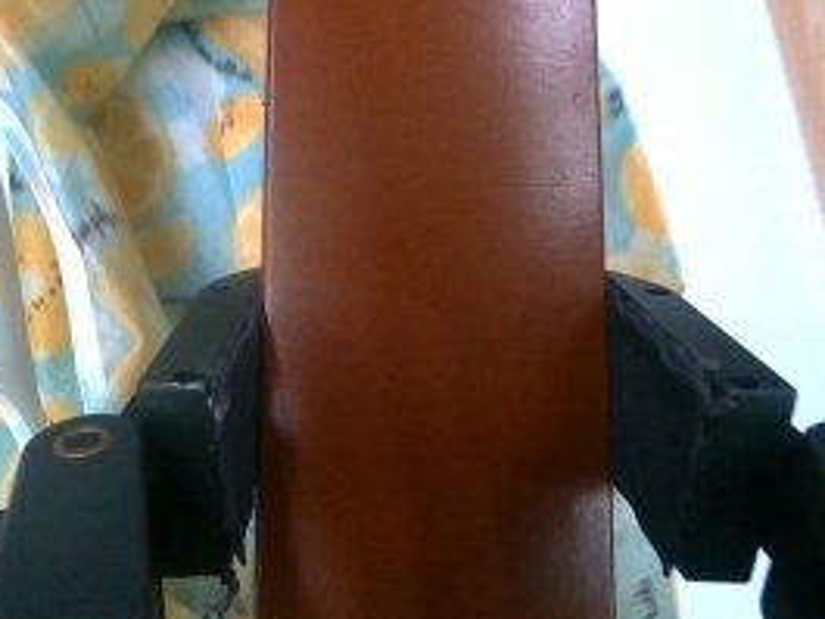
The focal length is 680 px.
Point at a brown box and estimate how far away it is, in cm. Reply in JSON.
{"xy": [437, 293], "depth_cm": 8.7}
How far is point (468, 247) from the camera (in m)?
0.09
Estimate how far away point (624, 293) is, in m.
0.09
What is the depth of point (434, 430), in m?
0.09
